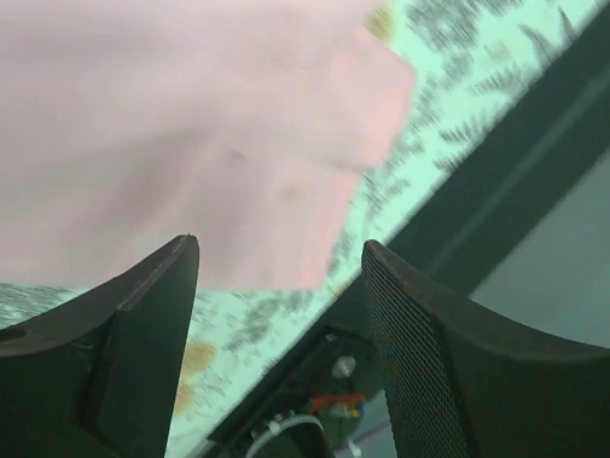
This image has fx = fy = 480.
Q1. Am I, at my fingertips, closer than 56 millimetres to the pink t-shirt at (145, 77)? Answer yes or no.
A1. No

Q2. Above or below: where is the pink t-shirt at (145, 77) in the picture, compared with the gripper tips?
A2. Above

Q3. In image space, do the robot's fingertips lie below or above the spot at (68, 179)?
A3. Below

